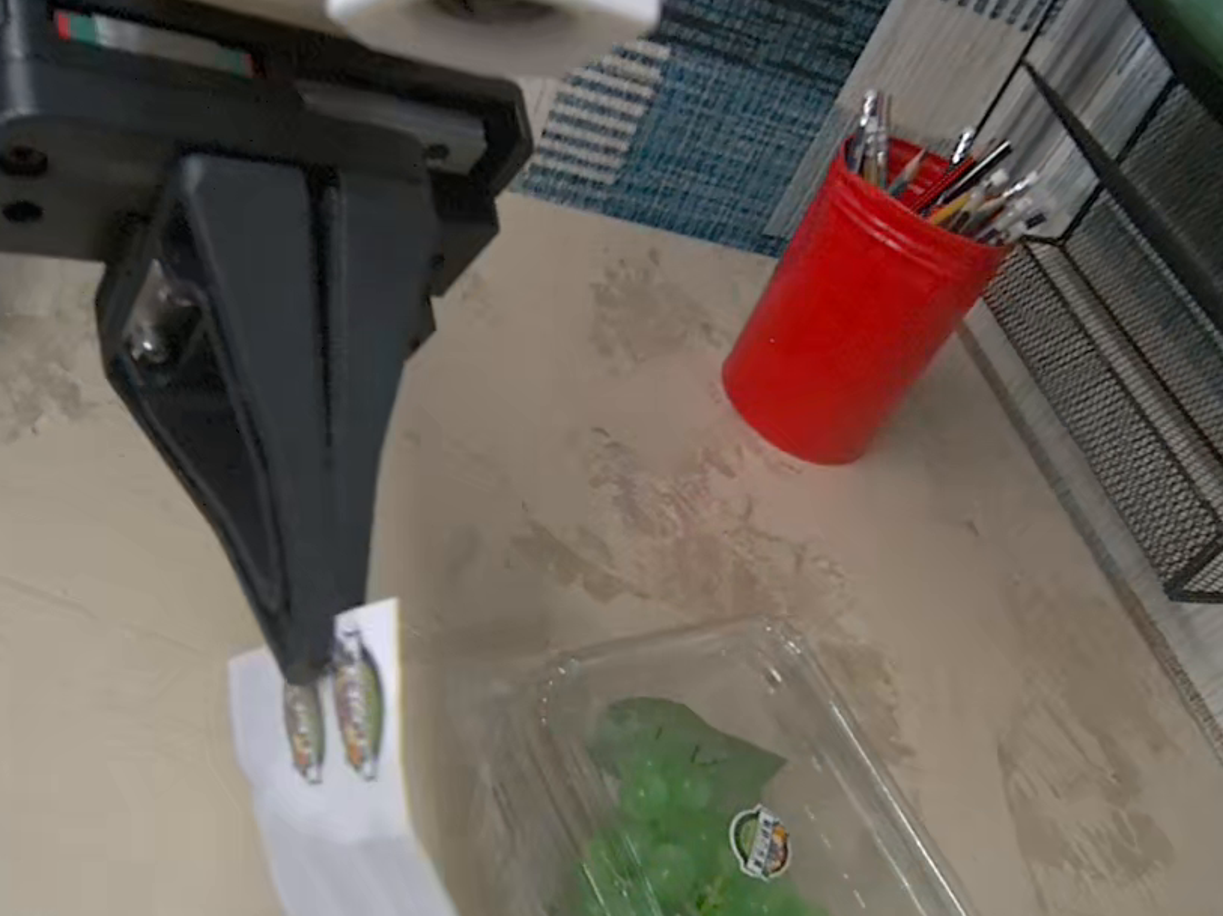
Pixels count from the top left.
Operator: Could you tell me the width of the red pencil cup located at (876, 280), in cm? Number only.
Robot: 10.1
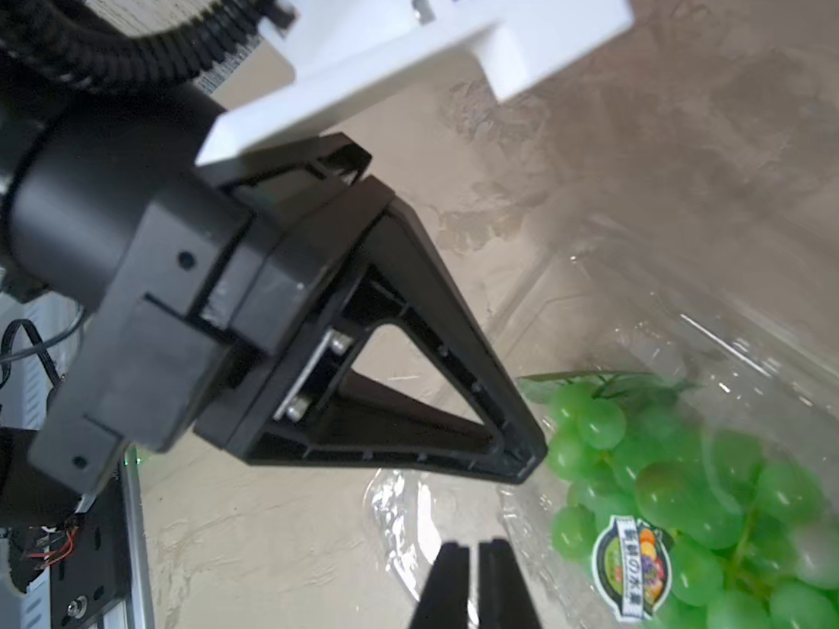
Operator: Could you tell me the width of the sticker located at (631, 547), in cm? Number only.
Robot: 2.1
